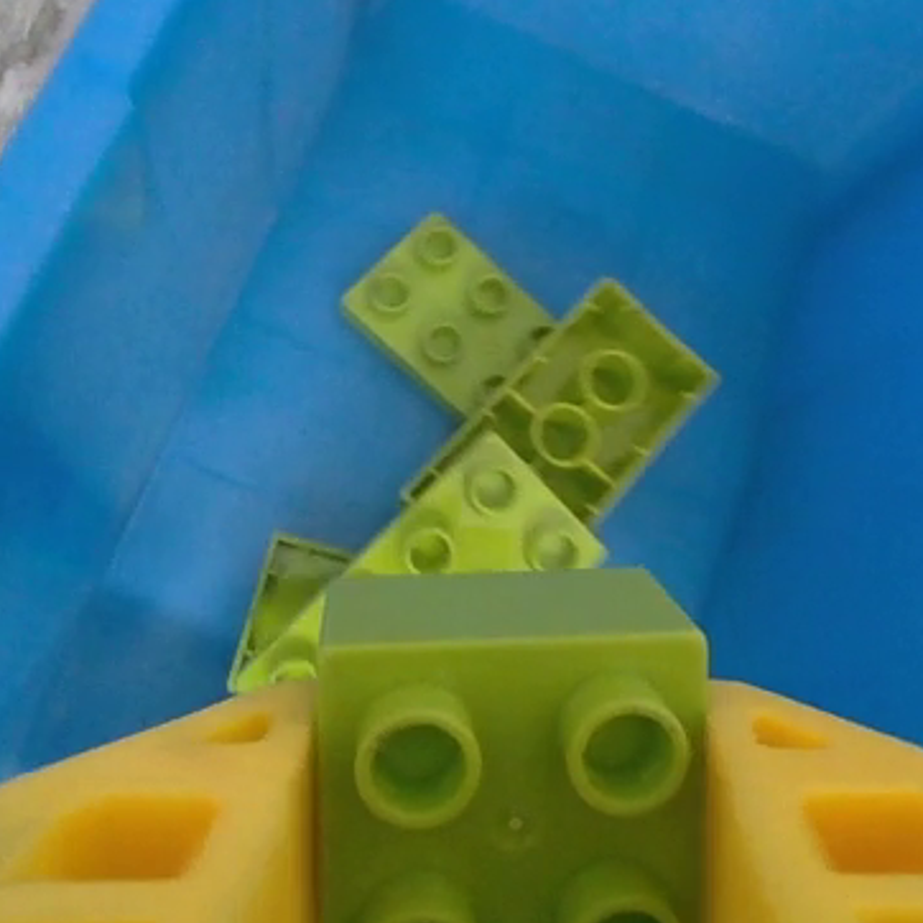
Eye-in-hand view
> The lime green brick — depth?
79 mm
